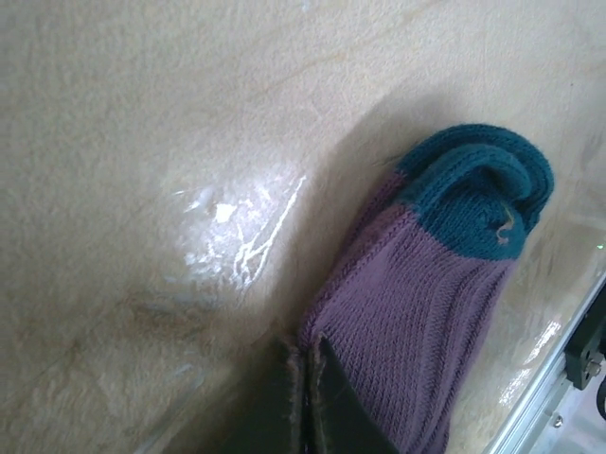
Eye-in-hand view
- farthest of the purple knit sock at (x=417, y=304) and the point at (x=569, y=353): the point at (x=569, y=353)
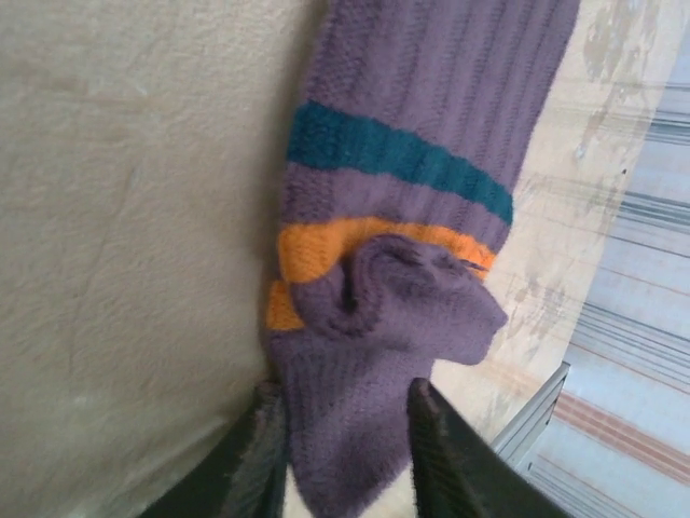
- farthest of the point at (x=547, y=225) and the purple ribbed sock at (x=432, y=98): the point at (x=547, y=225)
